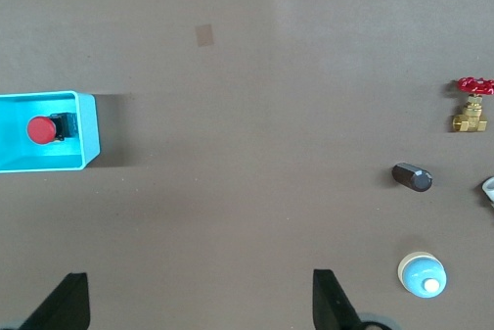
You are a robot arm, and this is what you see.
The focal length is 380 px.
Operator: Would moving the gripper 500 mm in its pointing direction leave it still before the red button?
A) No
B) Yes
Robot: A)
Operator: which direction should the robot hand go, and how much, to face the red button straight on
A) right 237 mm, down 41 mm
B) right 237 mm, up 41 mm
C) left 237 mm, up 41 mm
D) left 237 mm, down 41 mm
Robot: C)
